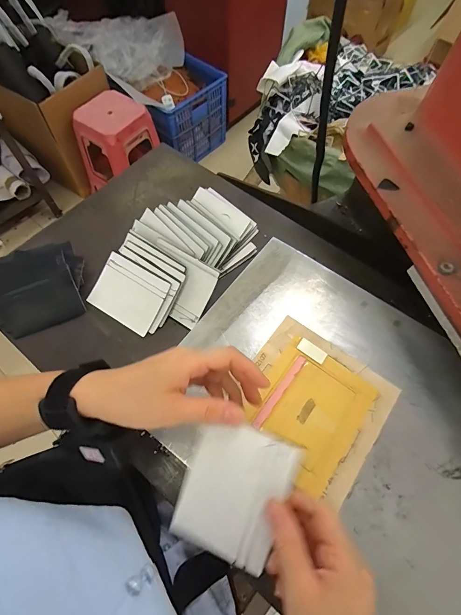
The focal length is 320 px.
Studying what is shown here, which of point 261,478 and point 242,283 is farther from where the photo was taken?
point 242,283

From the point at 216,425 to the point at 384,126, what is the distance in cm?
45.7

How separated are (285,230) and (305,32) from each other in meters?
1.022

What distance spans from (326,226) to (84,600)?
24.73 inches

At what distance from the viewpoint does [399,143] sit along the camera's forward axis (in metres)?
0.436

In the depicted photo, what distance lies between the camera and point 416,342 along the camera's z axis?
0.423m

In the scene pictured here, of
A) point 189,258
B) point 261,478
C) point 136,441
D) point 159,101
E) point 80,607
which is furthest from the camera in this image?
point 159,101

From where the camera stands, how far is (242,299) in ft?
1.470

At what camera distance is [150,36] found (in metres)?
1.773

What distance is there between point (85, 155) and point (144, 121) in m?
0.351

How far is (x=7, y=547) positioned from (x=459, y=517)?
16.05 inches

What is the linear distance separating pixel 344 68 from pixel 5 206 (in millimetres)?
1612

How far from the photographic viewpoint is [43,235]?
54.6cm

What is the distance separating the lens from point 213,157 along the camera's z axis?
83.76 inches

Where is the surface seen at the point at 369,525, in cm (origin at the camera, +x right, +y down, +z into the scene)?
(14.4, 22.6, 33.3)

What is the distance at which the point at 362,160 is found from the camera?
434 millimetres

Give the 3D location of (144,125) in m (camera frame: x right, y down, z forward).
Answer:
(-0.410, -0.869, 1.531)

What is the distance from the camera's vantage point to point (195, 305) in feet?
1.474

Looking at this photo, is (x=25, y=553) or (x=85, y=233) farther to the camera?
(x=85, y=233)

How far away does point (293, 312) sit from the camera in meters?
0.442

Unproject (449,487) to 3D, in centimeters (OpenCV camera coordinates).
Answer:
(23.7, 19.5, 34.9)

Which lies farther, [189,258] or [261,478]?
[189,258]

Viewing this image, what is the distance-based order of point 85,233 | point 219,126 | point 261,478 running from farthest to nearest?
point 219,126 > point 85,233 > point 261,478
